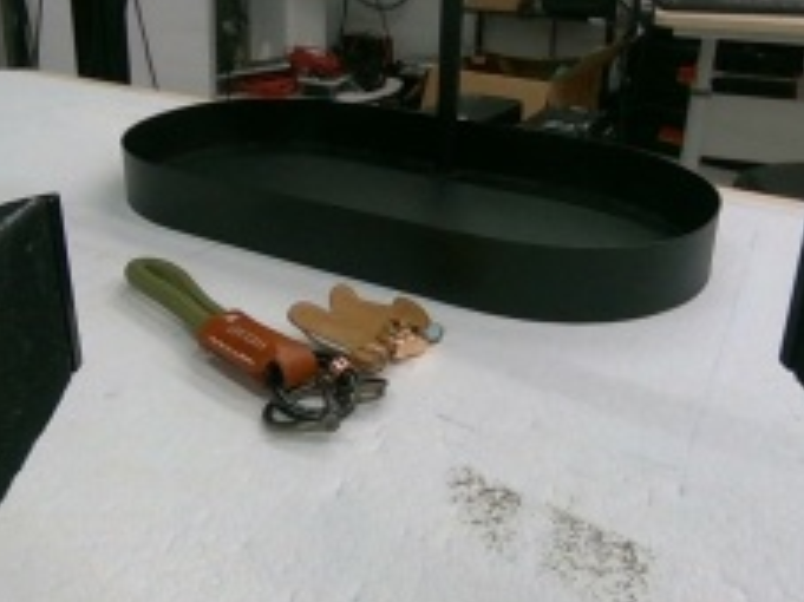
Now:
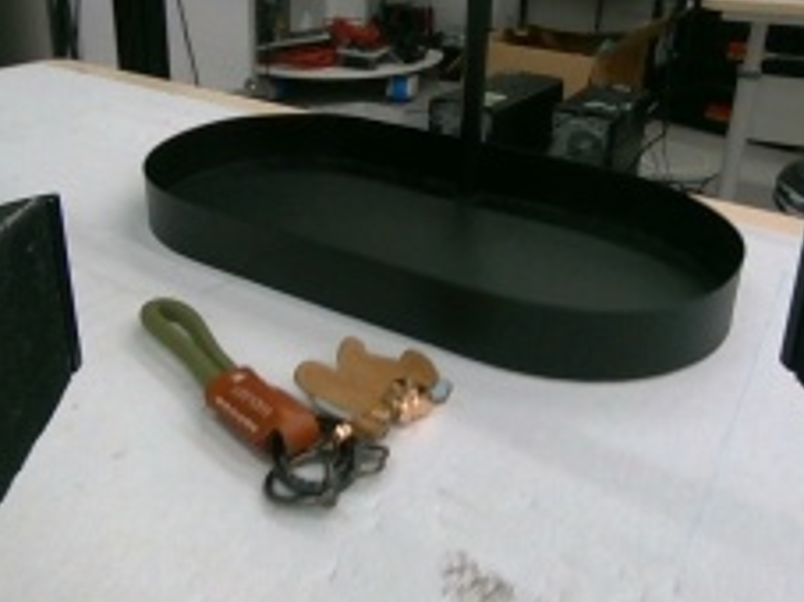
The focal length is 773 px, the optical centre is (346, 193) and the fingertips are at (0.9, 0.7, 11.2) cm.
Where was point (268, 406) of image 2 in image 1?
[263, 341]
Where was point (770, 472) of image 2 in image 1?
[761, 392]
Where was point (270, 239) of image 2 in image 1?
[255, 201]
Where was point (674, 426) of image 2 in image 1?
[665, 358]
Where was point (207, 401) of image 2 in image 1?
[199, 344]
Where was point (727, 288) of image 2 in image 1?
[706, 232]
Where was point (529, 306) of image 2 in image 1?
[518, 247]
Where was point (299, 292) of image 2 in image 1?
[284, 254]
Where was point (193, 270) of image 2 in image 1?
[175, 239]
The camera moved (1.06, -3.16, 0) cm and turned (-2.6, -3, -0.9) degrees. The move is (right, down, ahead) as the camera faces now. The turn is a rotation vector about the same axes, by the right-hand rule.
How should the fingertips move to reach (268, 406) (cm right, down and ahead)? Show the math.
Match in image 1: (263, 341)
Lens distortion: small
With the camera's turn undone = (263, 341) rotated by (2.6, 3, 0.9) degrees = (302, 303)
Disparity in y = 303 − 406 = -103 px
Pixels from centre = 303 − 193 = 110 px
Depth = (focal length × move down − pixels from centre × move ahead) ÷ disparity = (773 × (-3.16) − 110 × 0) ÷ (-103) = (-2442.68 − 0) ÷ (-103) = -2442.68 ÷ (-103) = 23.7 cm
Right of the camera = (x − centre x) × depth ÷ focal length = (268 − 346) × 23.7 ÷ 773 = -2.4 cm
Down from the camera = (y − centre y) × depth ÷ focal length = (406 − 193) × 23.7 ÷ 773 = 6.5 cm
Offset = (right, down, depth) − fingertips = (-2.4, 6.5, 23.7) − (0.9, 0.7, 11.2) = (-3.3, 5.8, 12.5) cm
Is that point where the fingertips would close? no
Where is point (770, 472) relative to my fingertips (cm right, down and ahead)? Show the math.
Match in image 1: (761, 392)
Lens distortion: small
With the camera's turn undone = (761, 392) rotated by (2.6, 3, 0.9) degrees = (807, 367)
Disparity in y = 367 − 472 = -105 px
Pixels from centre = 367 − 193 = 174 px
Depth = (focal length × move down − pixels from centre × move ahead) ÷ disparity = (773 × (-3.16) − 174 × 0) ÷ (-105) = (-2442.68 − 0) ÷ (-105) = -2442.68 ÷ (-105) = 23.3 cm
Right of the camera ≈ 13.0 cm
Down from the camera ≈ 8.5 cm
Offset = (right, down, depth) − fingertips = (13.0, 8.5, 23.3) − (0.9, 0.7, 11.2) = (12.1, 7.8, 12.1) cm
Is that point where the fingertips would close? no
